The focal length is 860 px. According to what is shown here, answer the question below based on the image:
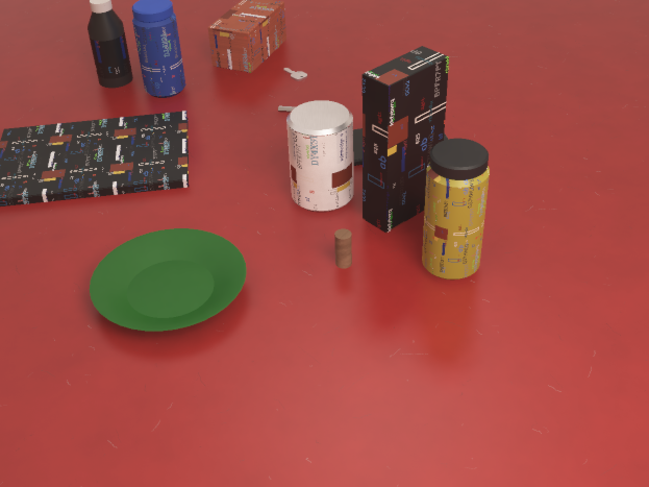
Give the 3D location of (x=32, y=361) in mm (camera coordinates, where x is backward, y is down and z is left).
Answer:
(-819, 114, 283)

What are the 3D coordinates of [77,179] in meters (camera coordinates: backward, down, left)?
(-1.046, -0.079, 0.305)

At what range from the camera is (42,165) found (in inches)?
42.31

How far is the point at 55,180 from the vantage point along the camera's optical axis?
41.16 inches

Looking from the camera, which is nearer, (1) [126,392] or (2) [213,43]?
(1) [126,392]

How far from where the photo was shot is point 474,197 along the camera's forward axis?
0.827m

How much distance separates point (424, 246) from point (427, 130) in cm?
12.9

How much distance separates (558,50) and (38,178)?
77.6 cm

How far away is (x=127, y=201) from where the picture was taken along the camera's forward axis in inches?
40.36

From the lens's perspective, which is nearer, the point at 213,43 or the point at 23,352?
the point at 23,352

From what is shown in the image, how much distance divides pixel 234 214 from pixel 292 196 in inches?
2.80

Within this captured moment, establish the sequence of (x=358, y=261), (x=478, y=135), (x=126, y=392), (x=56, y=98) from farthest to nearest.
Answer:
(x=56, y=98) > (x=478, y=135) > (x=358, y=261) > (x=126, y=392)

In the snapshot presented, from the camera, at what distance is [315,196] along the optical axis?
0.978m

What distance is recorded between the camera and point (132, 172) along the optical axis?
1.054 meters

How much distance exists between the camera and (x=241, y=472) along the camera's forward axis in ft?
2.335

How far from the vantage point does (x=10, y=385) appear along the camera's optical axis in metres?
0.795

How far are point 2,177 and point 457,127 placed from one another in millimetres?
587
